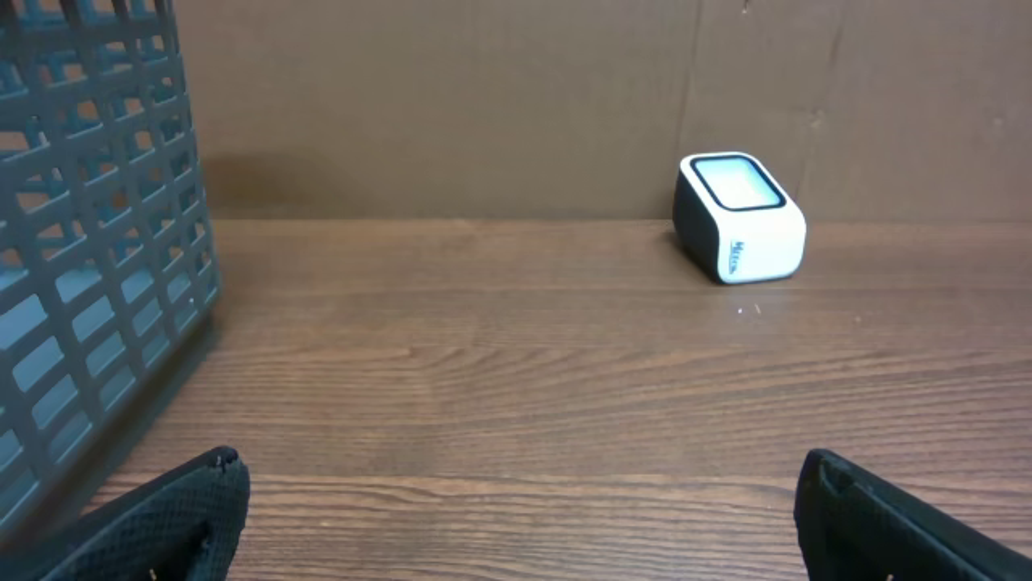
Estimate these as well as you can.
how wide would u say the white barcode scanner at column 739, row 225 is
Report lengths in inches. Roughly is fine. approx. 5 inches
